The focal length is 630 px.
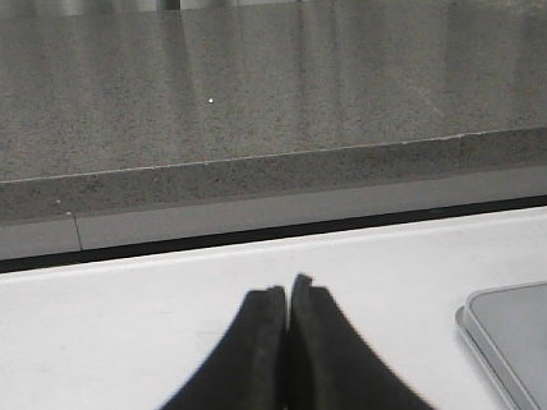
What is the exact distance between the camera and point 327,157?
0.589 metres

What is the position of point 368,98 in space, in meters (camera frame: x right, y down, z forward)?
(0.106, -0.118, 0.694)

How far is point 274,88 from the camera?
0.735m

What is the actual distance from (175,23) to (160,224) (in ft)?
1.740

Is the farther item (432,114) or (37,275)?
(432,114)

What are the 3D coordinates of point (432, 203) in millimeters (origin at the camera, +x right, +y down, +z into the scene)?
(165, -1, 649)

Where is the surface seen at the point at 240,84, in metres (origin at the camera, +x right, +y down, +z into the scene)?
(-0.039, -0.145, 0.753)

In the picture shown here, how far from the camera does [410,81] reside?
739 millimetres

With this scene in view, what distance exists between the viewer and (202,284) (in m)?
0.574

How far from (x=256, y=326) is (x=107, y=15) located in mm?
1087

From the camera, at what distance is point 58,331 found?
52.7 centimetres

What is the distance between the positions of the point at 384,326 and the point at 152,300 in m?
0.201

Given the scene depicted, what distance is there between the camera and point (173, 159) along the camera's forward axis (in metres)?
0.582

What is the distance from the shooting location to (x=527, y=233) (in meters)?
0.625

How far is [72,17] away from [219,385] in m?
1.121

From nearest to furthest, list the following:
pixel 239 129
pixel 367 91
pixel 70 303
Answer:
pixel 70 303, pixel 239 129, pixel 367 91

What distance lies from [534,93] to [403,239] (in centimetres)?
23.3

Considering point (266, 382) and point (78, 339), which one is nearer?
point (266, 382)

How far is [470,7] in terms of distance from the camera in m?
1.052

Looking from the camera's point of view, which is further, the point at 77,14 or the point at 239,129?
the point at 77,14

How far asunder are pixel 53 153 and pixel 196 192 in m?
0.142

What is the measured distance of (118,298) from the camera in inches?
22.13

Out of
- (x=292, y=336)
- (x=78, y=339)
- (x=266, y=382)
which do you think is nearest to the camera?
(x=266, y=382)
